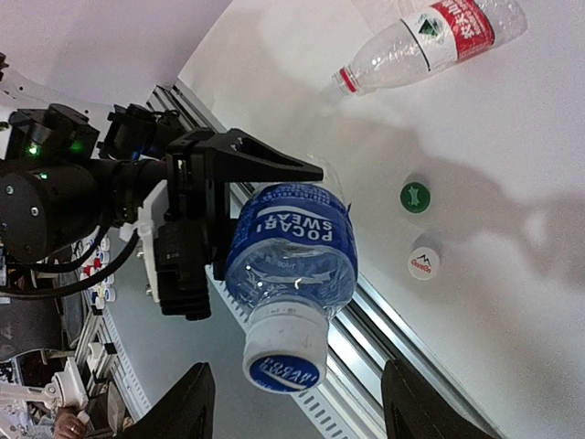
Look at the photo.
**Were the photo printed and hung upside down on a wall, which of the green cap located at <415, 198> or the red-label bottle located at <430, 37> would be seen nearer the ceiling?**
the green cap

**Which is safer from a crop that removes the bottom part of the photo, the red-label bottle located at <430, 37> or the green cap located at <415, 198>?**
the red-label bottle

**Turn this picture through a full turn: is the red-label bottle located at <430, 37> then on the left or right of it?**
right

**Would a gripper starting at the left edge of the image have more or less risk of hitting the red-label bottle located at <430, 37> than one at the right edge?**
less

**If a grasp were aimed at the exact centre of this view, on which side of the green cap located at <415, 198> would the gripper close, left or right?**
left

